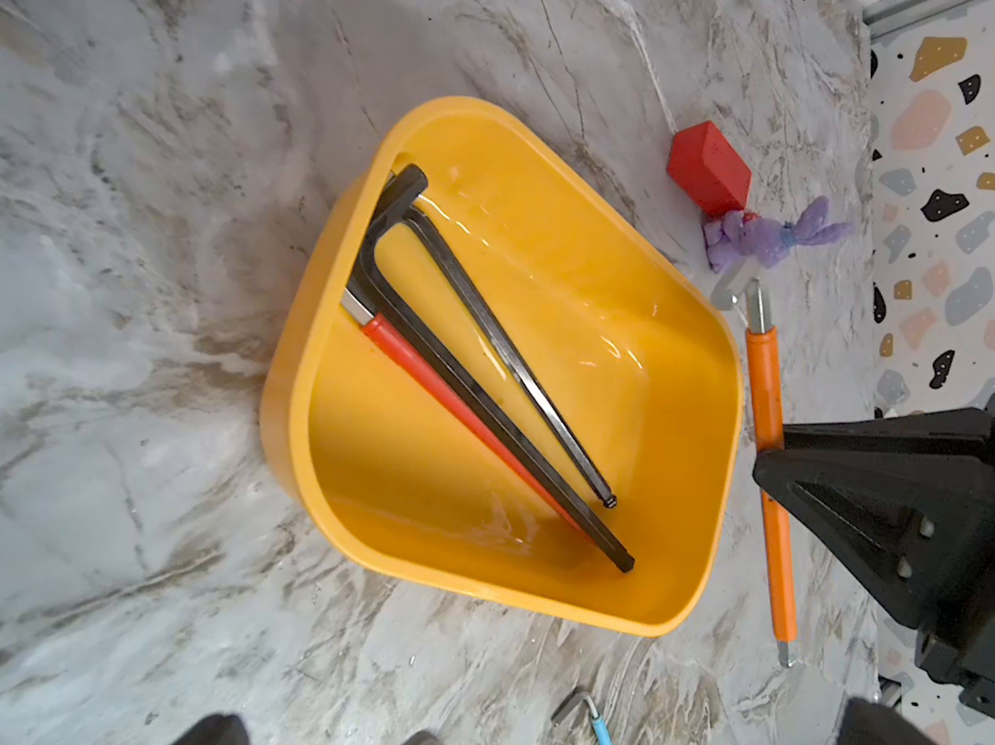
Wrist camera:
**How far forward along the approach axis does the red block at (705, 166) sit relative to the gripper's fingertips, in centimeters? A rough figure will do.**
35 centimeters

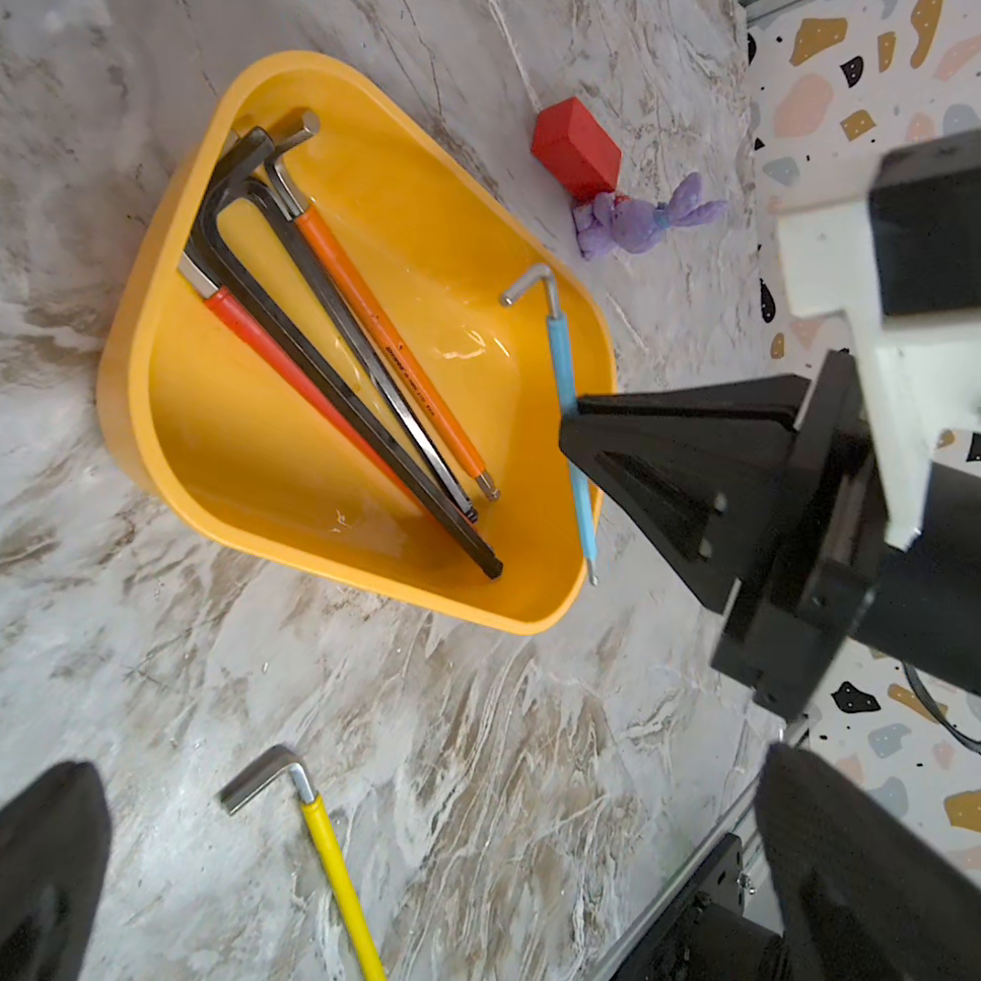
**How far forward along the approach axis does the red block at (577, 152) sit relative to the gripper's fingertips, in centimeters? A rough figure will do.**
37 centimeters

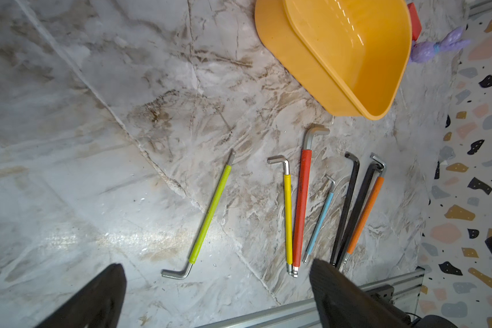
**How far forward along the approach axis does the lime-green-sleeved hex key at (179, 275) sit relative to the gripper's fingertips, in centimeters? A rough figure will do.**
9 centimeters

